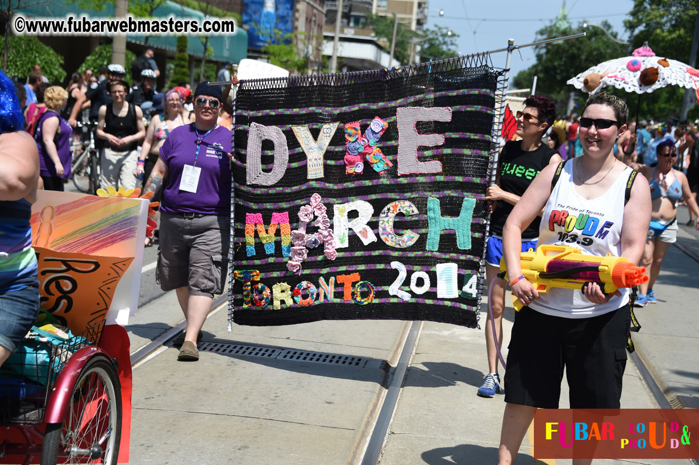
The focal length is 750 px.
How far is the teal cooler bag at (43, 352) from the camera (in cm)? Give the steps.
Endpoints: (0, 377), (86, 338)
Physical span ≈ 36.9 cm
Span in the image = √((86 - 0)² + (377 - 338)²) = 94 px
Distance from the camera = focal length · physical span / span in the image = 750 · 36.9 / 94 = 294.4 cm
